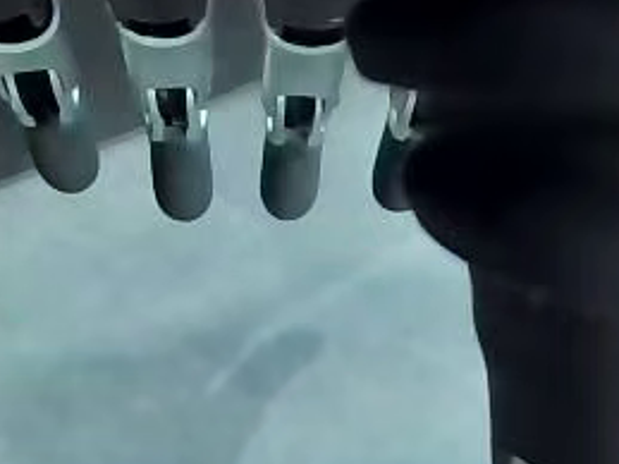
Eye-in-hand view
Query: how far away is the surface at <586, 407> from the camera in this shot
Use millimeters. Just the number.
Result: 64
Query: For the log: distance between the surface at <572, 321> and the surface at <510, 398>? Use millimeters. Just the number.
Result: 15
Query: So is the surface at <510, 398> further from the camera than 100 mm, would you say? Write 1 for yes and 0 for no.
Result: 0
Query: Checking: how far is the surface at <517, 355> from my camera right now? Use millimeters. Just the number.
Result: 68
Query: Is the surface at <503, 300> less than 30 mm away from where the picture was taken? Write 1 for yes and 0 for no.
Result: 0
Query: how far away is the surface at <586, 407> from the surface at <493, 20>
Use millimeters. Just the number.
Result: 35
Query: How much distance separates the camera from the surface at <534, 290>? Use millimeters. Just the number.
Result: 61
